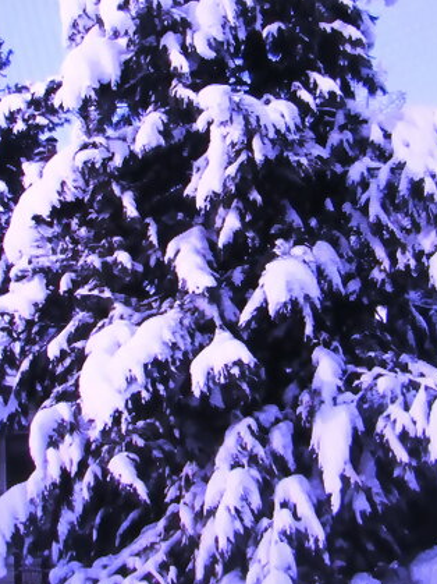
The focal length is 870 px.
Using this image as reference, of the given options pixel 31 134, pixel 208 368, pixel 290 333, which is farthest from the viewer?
pixel 31 134

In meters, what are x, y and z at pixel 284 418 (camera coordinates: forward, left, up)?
(6.93, -0.52, -0.98)

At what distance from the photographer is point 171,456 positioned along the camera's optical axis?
731cm

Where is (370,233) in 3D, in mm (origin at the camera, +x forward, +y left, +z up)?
(7095, -1237, 476)

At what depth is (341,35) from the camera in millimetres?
7594

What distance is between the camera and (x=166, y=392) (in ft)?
21.3

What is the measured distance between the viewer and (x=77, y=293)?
7.25m

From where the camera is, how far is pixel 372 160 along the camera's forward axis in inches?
274

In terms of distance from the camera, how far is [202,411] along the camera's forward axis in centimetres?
703

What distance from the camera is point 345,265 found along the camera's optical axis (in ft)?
23.6

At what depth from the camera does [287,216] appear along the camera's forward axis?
23.7 feet

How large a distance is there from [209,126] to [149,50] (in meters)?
1.09

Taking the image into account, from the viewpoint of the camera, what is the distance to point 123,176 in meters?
7.45

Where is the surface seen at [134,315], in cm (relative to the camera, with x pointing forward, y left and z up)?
(700, 67, -19)

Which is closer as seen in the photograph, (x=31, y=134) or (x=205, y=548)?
(x=205, y=548)

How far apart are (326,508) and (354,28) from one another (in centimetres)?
404

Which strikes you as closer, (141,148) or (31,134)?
(141,148)

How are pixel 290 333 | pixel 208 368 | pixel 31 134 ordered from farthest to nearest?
pixel 31 134
pixel 290 333
pixel 208 368

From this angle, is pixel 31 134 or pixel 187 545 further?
pixel 31 134

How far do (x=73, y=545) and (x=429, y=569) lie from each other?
9.69ft

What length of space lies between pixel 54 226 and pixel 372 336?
2.92m

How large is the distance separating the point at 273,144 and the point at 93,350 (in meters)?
2.14

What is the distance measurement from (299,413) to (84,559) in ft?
8.47
